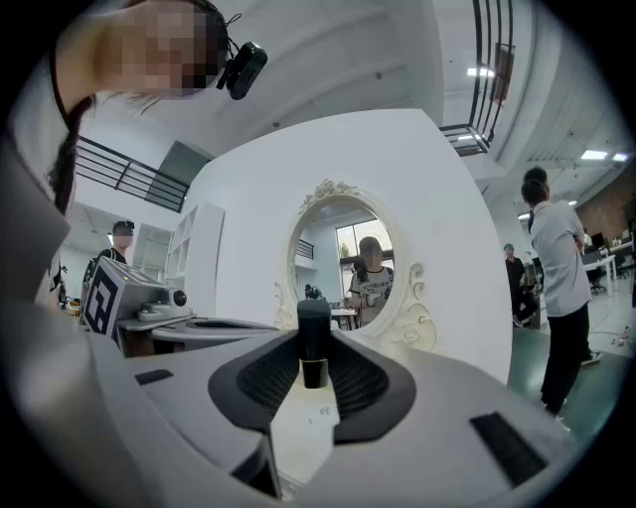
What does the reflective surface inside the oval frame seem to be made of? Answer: Mirrored glass
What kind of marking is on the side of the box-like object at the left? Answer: A black-and-white square marker pattern
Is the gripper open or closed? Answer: Open
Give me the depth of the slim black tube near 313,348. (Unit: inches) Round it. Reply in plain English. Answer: It's roughly 4 inches from the lens.
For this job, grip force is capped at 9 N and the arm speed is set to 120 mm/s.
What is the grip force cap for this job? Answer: The grip force is capped at 9 N.
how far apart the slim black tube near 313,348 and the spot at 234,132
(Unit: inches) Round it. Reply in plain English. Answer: Roughly 182 inches.
